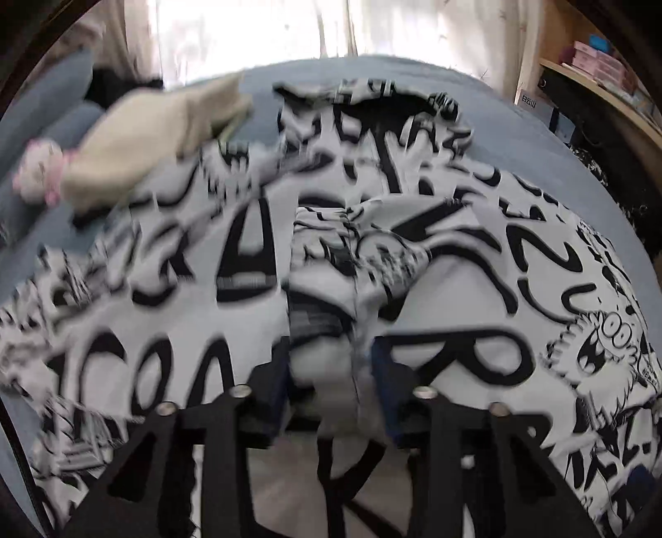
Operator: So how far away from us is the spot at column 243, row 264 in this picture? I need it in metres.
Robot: 0.182
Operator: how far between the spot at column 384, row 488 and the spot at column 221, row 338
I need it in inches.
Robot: 5.1
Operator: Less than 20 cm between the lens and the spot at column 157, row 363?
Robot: yes
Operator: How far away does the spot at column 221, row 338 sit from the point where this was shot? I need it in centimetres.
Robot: 14.8
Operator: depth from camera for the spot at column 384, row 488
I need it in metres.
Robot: 0.093
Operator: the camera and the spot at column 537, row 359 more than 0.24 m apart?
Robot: no
